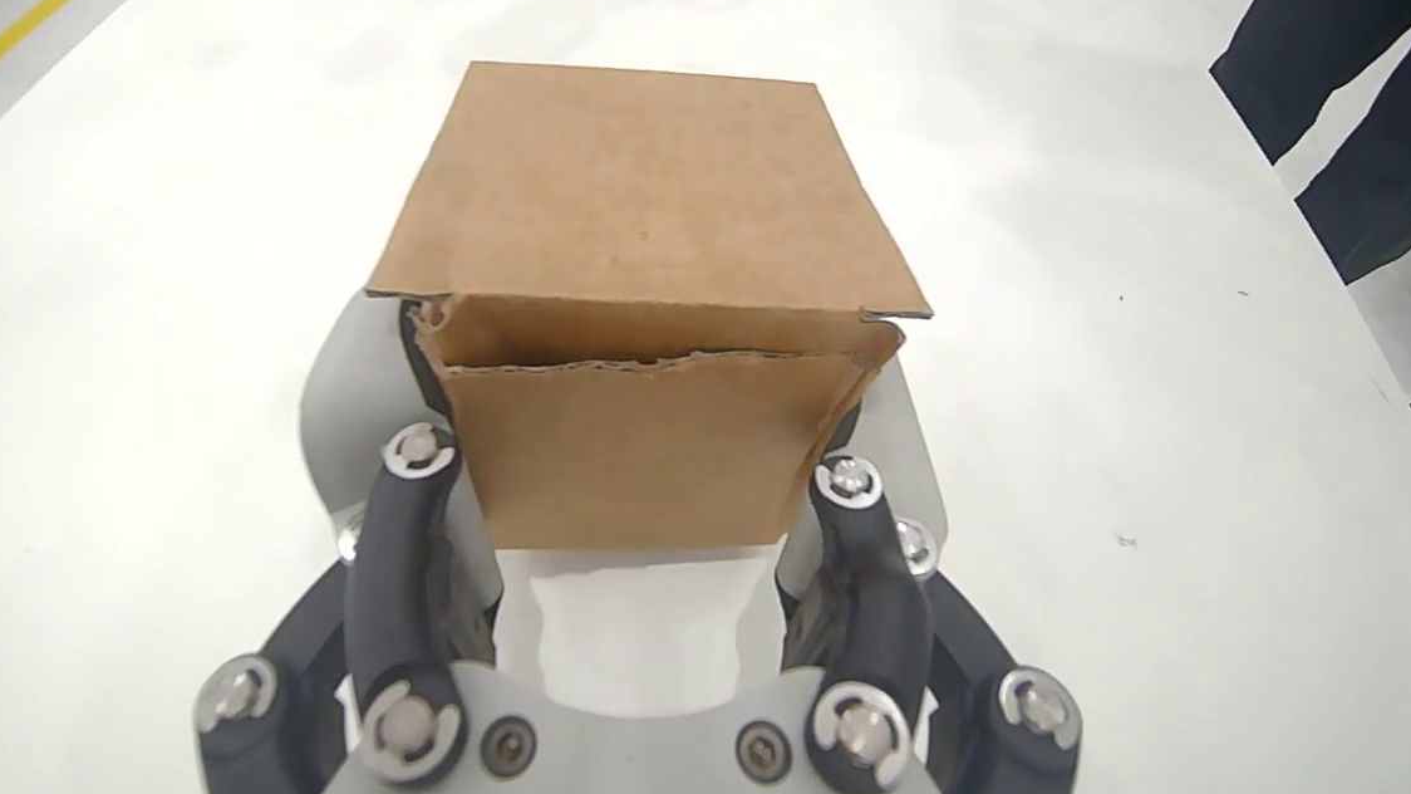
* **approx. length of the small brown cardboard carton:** 10.9cm
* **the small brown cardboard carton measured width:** 7.0cm
